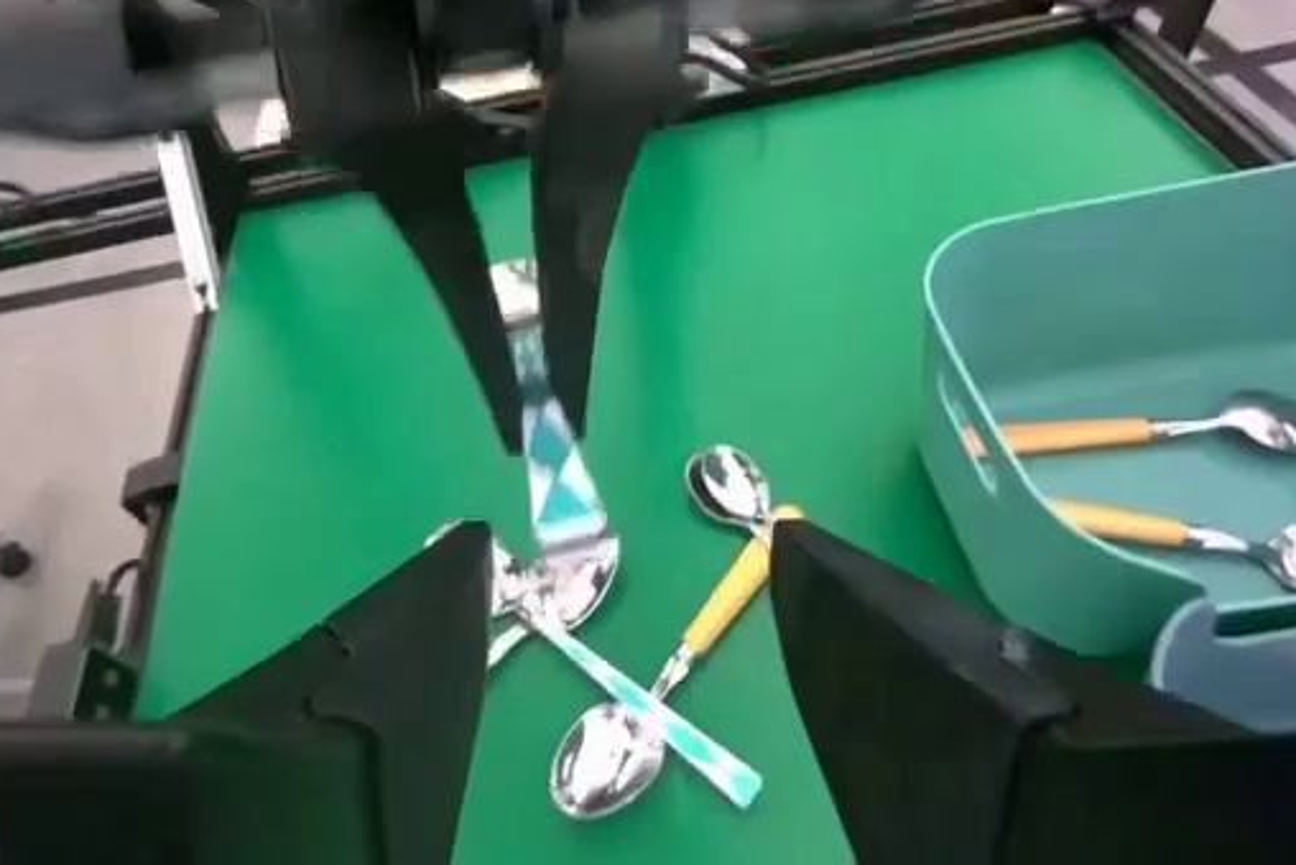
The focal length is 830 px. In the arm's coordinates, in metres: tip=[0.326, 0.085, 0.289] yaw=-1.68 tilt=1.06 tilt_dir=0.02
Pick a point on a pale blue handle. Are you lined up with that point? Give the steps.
Pale blue handle: pixel (730, 774)
Spot straight below the gripper: below the image
Gap right in the image ~ 0.006 m
Gap up in the image ~ 0.050 m
Image right, in the arm's axes = (cos(yaw), sin(yaw)) = (cos(-1.68), sin(-1.68)) = (-0.109, -0.994)
Image up, in the arm's axes = (-sin(yaw), cos(yaw)) = (0.994, -0.109)
Move = gap right * image right + gap up * image up = 0.006 * (-0.109, -0.994) + 0.050 * (0.994, -0.109) = (0.049, -0.011) m
New position = tip + move = (0.326, 0.085) + (0.049, -0.011) = (0.375, 0.074) m
Distance to move = sqrt(0.049**2 + (-0.011)**2) = 0.050 m
Lined up (within 0.02 m)? 0.050 >= 0.02, so no
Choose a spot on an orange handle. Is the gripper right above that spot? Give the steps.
Orange handle: pixel (1139, 529)
Spot straight below the gripper: below the image
Gap right in the image ~ 0.212 m
Gap up in the image ~ 0.152 m
Image right, in the arm's axes = (cos(yaw), sin(yaw)) = (cos(-1.68), sin(-1.68)) = (-0.109, -0.994)
Image up, in the arm's axes = (-sin(yaw), cos(yaw)) = (0.994, -0.109)
Move = gap right * image right + gap up * image up = 0.212 * (-0.109, -0.994) + 0.152 * (0.994, -0.109) = (0.128, -0.227) m
New position = tip + move = (0.326, 0.085) + (0.128, -0.227) = (0.454, -0.142) m
Distance to move = sqrt(0.128**2 + (-0.227)**2) = 0.261 m
Lined up (within 0.02 m)? 0.261 >= 0.02, so no
